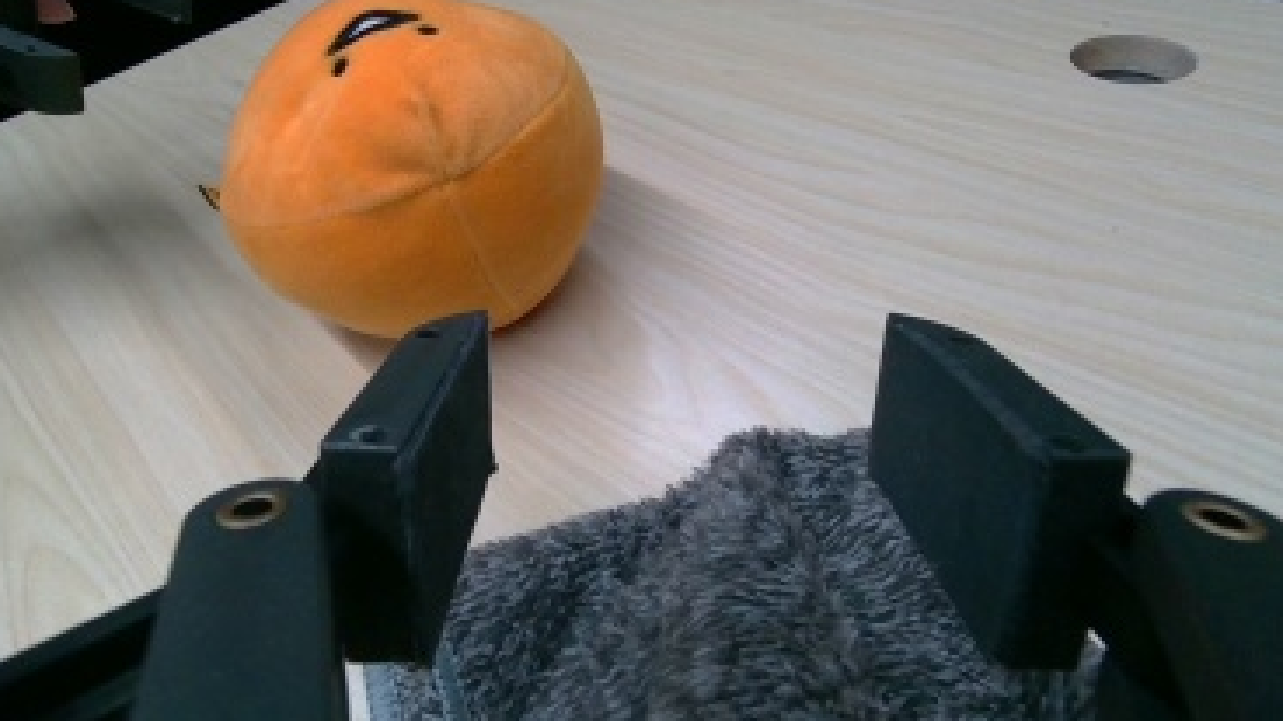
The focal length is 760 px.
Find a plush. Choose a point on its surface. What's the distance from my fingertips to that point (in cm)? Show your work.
Where the fingertips would meet: pixel (669, 354), depth ≈ 11.2 cm
Plush: pixel (406, 189), depth ≈ 20.3 cm
Ahead = object depth - fingertip depth = 20.3 - 11.2 = 9.1 cm
Right of the fingertips ≈ -6.3 cm
Down from the fingertips ≈ -3.9 cm
Total distance = √(ahead² + right² + down²) = √(9.1² + (-6.3)² + (-3.9)²) = 11.7 cm
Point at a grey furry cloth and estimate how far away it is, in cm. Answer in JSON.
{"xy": [611, 604], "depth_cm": 15.7}
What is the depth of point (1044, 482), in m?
0.068
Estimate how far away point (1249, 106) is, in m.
0.303
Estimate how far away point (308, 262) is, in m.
0.216
